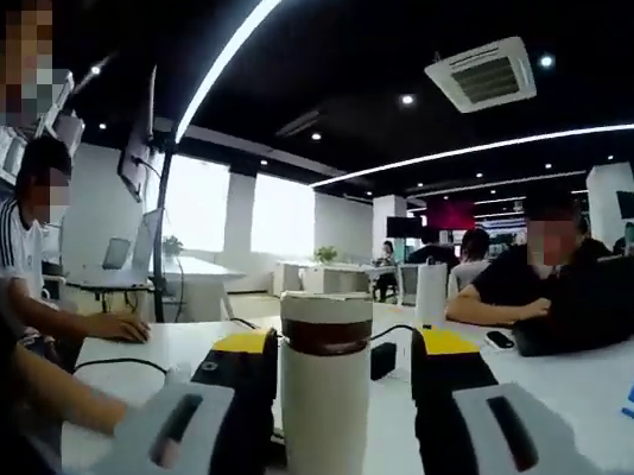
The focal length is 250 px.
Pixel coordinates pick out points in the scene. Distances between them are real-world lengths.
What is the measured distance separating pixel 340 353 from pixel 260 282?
5276 millimetres

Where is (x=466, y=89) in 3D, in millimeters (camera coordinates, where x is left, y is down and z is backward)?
(-1494, -1498, -1889)

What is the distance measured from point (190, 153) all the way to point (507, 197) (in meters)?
7.29

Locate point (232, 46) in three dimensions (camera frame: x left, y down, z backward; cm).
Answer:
(77.1, -157.2, -157.1)

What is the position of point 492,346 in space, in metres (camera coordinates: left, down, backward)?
(-0.435, 0.292, -0.481)

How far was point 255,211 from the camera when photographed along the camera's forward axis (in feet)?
17.52

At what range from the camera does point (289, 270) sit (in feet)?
15.61

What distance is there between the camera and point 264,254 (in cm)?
534.7

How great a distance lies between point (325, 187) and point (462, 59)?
5055 millimetres

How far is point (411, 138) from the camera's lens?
12.219ft

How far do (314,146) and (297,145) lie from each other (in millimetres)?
314

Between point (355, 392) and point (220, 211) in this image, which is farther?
point (220, 211)

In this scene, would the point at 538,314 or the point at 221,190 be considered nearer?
the point at 538,314

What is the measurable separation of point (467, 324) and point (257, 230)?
4.96 m

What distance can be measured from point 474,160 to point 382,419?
527.2cm

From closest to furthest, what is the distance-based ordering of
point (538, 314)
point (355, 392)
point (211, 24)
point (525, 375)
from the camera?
point (355, 392)
point (525, 375)
point (538, 314)
point (211, 24)

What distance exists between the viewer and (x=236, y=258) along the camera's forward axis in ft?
16.16

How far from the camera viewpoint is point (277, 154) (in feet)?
15.54

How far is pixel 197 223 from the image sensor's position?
4.43 metres

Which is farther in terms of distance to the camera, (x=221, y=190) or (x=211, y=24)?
(x=221, y=190)

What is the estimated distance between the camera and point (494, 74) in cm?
152.7

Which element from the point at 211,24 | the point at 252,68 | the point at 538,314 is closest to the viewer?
the point at 538,314

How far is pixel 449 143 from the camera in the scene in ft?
11.93
